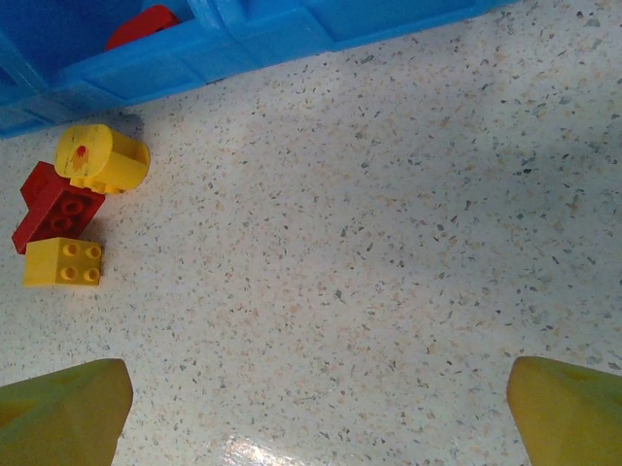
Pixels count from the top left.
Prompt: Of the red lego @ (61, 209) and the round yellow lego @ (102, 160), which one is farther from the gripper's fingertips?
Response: the red lego

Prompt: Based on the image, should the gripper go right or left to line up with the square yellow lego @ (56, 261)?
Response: left

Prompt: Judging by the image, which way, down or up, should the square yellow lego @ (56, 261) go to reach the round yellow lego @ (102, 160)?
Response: up

